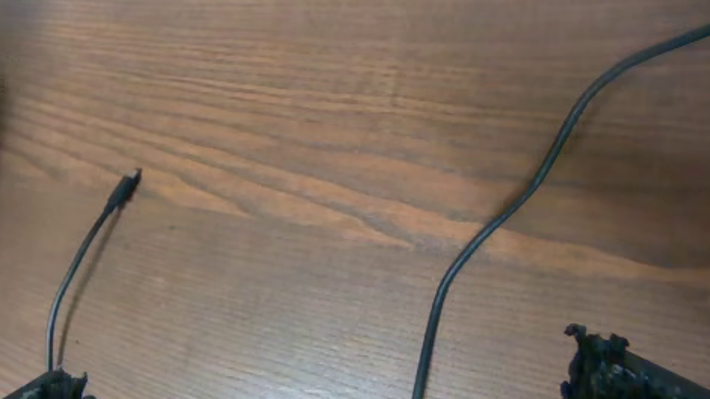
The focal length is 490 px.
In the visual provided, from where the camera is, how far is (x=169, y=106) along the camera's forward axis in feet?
1.129

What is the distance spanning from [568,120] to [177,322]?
25.9 centimetres

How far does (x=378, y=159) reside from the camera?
0.297 metres

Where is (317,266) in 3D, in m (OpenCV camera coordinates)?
(-0.023, 0.040, 0.289)

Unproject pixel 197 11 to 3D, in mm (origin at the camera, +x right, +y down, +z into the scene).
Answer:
(-118, -140, 359)

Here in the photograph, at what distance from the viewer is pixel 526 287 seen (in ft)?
0.856

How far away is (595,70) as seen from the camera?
0.281 metres

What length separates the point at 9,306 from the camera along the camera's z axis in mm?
337

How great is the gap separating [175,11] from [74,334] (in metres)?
0.248

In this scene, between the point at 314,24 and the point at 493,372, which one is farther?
the point at 314,24

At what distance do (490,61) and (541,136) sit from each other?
0.179 ft

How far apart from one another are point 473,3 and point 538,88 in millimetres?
68

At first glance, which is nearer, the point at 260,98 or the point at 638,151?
the point at 638,151

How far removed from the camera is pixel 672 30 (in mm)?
277

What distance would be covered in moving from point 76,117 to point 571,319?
0.365 meters

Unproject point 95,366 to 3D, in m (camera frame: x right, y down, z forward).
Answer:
(-0.173, 0.112, 0.307)

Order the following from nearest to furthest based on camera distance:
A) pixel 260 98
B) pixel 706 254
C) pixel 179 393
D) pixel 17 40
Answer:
pixel 706 254, pixel 179 393, pixel 260 98, pixel 17 40

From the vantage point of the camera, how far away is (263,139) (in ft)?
1.045

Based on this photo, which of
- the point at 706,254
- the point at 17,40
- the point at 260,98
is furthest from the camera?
the point at 17,40

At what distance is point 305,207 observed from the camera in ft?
0.984

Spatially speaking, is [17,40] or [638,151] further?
[17,40]

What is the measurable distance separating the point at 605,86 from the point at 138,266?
302 millimetres

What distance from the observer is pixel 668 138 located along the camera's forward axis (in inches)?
10.41
